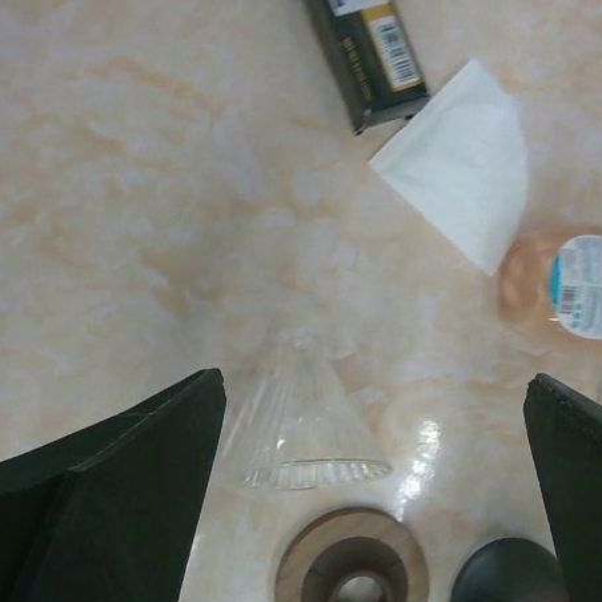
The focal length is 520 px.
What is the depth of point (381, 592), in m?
0.33
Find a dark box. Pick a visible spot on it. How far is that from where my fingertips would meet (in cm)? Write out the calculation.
Where the fingertips would meet: at (371, 387), depth: about 14.9 cm
Dark box: at (368, 53), depth: about 31.7 cm
Forward = object depth - fingertip depth = 31.7 - 14.9 = 16.8 cm
Right of the fingertips: about -0.1 cm
Down from the fingertips: about -18.2 cm
Total distance = sqrt(forward^2 + right^2 + down^2) = sqrt(16.8^2 + (-0.1)^2 + (-18.2)^2) = 24.8 cm
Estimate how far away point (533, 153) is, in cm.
39.0
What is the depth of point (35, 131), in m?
0.31
